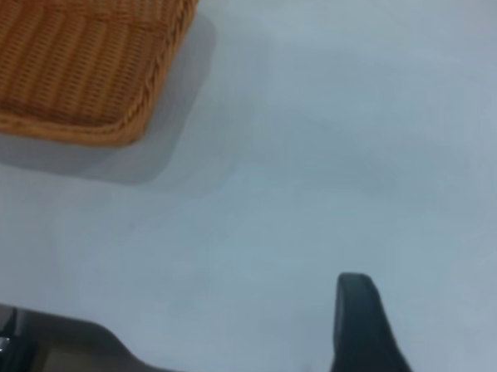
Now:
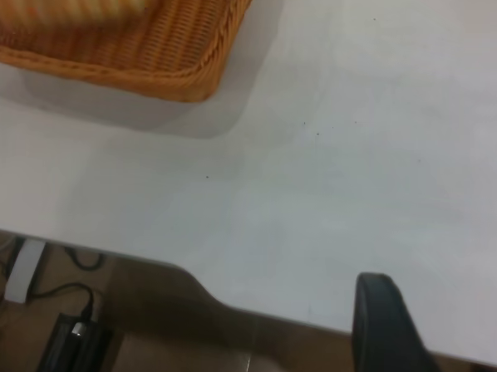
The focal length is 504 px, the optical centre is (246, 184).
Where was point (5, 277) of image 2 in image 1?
out of view
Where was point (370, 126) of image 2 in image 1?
[299, 175]
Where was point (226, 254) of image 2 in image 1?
[152, 310]
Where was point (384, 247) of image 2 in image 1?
[310, 301]
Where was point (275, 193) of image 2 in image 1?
[203, 245]
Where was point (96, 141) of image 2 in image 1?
[12, 185]
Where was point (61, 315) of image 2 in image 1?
out of view
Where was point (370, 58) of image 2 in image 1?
[300, 104]
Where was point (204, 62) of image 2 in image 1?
[127, 119]
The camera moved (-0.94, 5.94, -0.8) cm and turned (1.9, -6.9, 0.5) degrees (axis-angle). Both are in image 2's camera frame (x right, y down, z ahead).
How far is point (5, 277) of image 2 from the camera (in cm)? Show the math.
Match in image 1: out of view, so can't triangulate
Depth ≈ 135.0 cm
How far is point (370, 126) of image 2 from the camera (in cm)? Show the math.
Match in image 1: (299, 175)
Lens distortion: small
Corrected for the turn = (299, 175) rotated by (-1.9, 6.9, -0.5) degrees = (361, 191)
Shift in y = 191 - 126 = 65 px
Pixels from centre = 191 - 184 = 7 px
Depth = (focal length * move down - pixels from centre * move ahead) / shift = (504 * 5.94 - 7 * (-0.8)) / 65 = (2993.76 - (-5.6)) / 65 = 2999.36 / 65 = 46.1 cm
